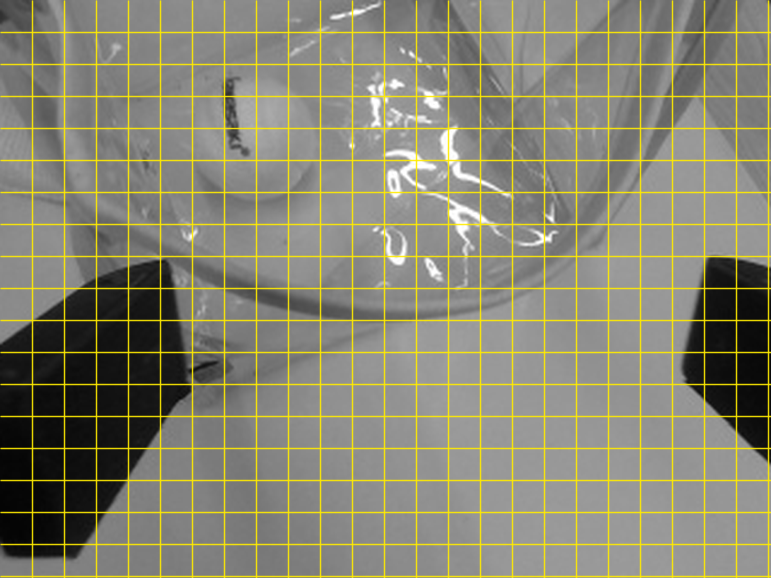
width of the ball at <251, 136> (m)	0.065
